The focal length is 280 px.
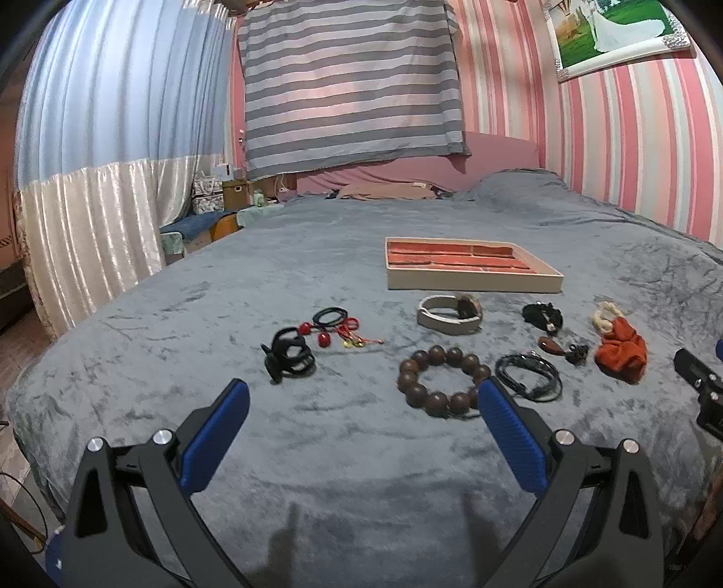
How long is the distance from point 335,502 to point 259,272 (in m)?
0.49

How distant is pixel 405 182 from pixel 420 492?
2095 millimetres

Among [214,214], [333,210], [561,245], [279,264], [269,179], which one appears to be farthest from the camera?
[269,179]

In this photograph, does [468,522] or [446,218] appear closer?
[468,522]

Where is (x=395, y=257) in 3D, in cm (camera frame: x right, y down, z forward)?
(7.3, -8.8, 61.1)

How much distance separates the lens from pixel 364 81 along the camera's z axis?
1.65 meters

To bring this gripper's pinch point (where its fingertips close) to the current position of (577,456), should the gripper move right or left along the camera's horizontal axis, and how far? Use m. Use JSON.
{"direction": "right", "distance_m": 0.061}

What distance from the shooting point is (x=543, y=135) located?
164.3 cm

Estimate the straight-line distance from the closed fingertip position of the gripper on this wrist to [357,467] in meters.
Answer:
0.09

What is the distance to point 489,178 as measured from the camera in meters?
1.69

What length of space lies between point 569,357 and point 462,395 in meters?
0.18

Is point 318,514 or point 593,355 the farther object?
point 593,355

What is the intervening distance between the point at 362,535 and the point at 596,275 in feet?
2.17

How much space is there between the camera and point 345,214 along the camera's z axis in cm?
119.6

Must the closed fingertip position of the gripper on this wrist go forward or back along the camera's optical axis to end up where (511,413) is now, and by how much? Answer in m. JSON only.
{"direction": "back", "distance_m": 0.050}

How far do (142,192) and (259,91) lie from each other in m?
1.28

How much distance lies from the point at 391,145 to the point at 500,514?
7.098 feet

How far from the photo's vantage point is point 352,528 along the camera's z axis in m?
0.13

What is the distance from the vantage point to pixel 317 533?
0.400 feet

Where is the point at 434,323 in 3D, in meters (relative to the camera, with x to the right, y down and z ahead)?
(0.087, 0.032, 0.330)

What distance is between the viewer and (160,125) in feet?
4.24

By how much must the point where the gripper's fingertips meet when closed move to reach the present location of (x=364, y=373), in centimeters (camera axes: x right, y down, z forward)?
(0.2, 4.2, 14.0)

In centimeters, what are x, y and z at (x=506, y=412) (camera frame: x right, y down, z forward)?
(5.1, 4.1, 8.4)

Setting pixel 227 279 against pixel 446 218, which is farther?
pixel 446 218

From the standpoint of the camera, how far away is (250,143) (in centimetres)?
191.6

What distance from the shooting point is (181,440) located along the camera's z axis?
64mm

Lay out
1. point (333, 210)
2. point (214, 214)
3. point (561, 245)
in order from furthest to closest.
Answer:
point (214, 214)
point (333, 210)
point (561, 245)
